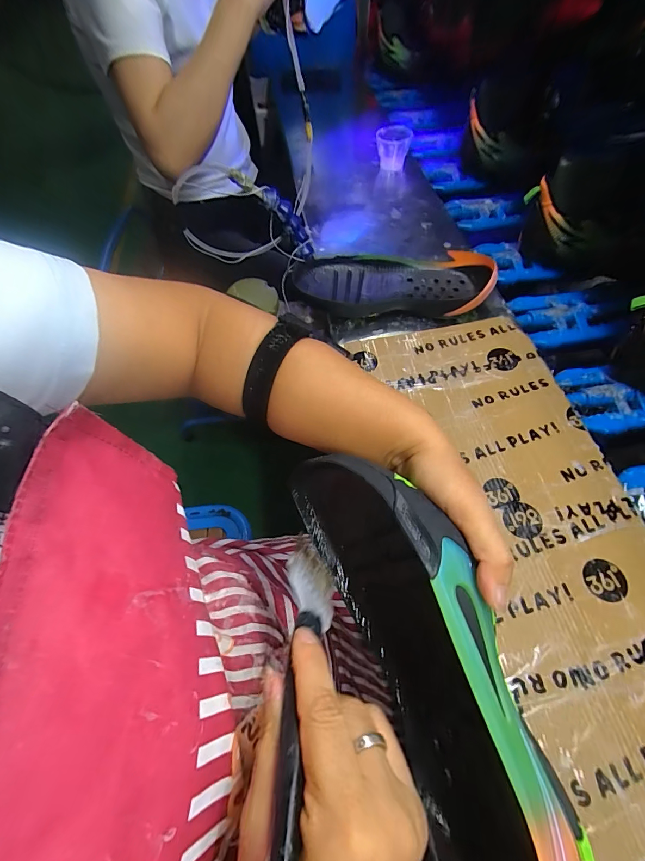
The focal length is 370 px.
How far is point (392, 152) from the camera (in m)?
0.655
